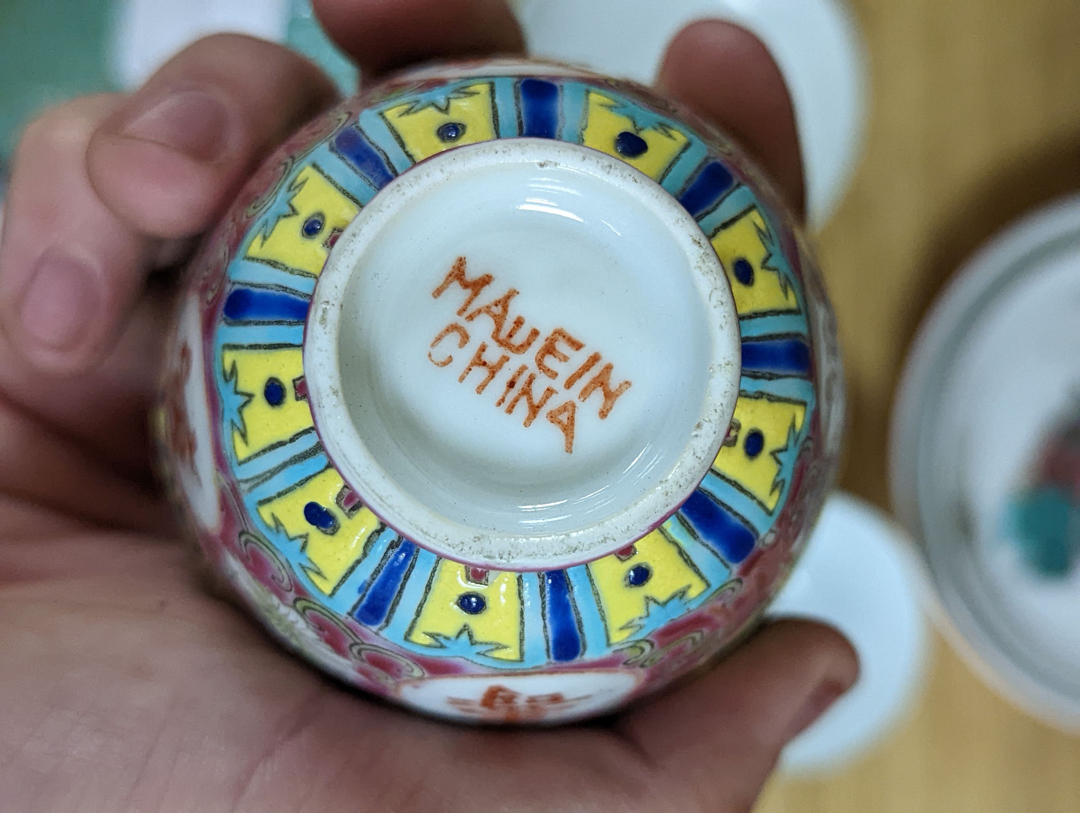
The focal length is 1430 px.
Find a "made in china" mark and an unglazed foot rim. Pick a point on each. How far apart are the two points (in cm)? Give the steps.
"made in china" mark: pixel (531, 367), depth ≈ 14.5 cm
Unglazed foot rim: pixel (569, 310), depth ≈ 14.6 cm
Difference in the image plane ≈ 0.7 cm
Depth difference = 14.6 − 14.5 = 0.1 cm
Total distance = √(difference in the image plane² + depth difference²) = √(0.7² + 0.1²) = 0.7 cm
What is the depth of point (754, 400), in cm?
14.5
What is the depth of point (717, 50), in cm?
21.3
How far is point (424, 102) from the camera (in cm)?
14.8
